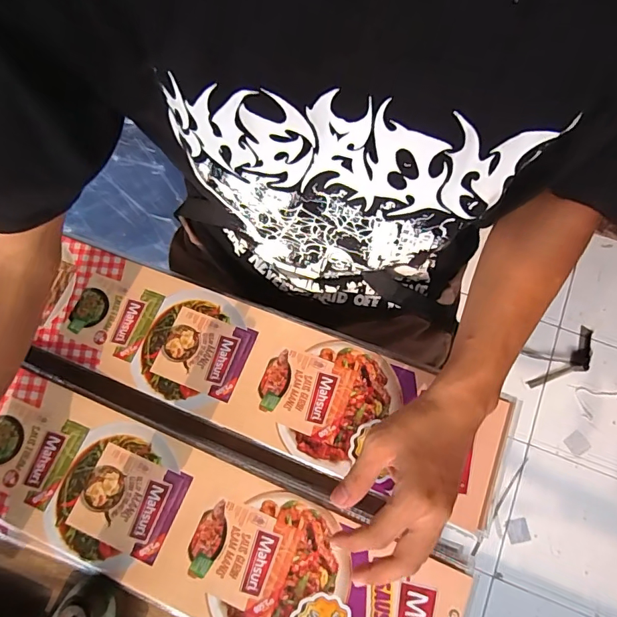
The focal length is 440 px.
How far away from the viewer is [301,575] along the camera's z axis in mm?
390

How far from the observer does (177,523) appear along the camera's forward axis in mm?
405

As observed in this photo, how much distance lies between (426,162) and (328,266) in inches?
6.59

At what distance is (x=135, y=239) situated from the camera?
3.941ft

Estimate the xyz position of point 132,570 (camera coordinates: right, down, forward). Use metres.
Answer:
(-0.156, 0.232, 0.393)

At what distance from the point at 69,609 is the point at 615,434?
126.4cm

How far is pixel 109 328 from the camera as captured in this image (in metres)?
0.48

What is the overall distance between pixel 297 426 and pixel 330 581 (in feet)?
0.44

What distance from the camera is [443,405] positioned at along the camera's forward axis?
1.101 ft

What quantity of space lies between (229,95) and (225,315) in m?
0.28

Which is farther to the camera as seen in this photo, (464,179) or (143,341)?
(143,341)

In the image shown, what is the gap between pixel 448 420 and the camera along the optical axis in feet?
1.09

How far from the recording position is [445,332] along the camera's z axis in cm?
57.4

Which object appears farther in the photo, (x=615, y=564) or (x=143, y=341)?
(x=615, y=564)

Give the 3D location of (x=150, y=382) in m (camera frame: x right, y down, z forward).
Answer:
(-0.164, 0.077, 0.460)

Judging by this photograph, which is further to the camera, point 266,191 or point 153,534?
point 153,534

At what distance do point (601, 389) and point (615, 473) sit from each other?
0.21 metres

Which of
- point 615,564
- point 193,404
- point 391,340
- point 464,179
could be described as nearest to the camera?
point 464,179

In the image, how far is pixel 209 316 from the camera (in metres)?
0.48

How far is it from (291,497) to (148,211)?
3.312 ft

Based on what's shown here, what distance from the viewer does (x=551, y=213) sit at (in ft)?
1.18

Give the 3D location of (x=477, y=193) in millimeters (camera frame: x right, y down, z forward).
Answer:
(102, -69, 267)

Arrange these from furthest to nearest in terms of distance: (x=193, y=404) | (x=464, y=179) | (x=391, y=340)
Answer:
(x=391, y=340)
(x=193, y=404)
(x=464, y=179)
